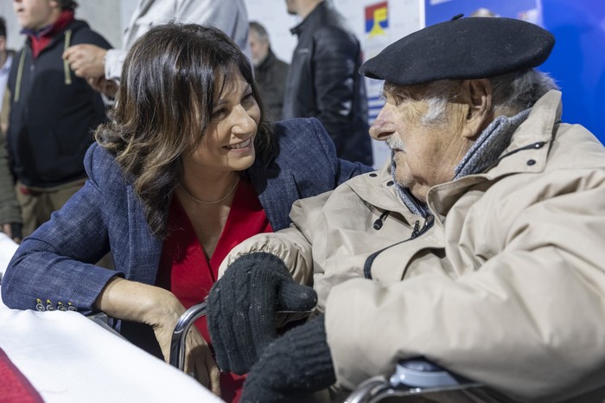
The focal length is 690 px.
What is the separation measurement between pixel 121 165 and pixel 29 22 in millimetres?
1909

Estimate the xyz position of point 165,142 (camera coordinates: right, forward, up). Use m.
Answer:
(-0.36, 1.83, 0.16)

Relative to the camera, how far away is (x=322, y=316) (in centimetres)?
109

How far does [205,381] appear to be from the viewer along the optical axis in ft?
5.46

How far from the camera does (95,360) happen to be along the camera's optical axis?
1220 mm

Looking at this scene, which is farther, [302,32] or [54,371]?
[302,32]

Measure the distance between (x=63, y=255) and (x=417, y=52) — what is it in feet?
3.44

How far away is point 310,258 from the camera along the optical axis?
1.71m

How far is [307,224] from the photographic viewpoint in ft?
5.89

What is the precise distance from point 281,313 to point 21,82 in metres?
2.69

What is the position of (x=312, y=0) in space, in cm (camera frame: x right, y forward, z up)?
(5, 374, 109)

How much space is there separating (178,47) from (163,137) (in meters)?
0.24

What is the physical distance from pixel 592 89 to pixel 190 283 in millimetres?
1736

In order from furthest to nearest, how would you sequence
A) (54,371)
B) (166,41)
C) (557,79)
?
(557,79)
(166,41)
(54,371)

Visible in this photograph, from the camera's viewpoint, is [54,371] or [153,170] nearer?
[54,371]

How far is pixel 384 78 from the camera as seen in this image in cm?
149

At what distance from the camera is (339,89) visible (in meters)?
3.59

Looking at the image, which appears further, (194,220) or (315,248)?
(194,220)

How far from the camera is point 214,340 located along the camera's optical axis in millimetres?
1272

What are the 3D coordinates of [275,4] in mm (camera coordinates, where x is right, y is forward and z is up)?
(-231, 5840, 1670)

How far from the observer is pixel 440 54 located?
4.60 ft

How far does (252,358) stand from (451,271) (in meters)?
0.42

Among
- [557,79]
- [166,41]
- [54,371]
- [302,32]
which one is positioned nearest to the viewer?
[54,371]
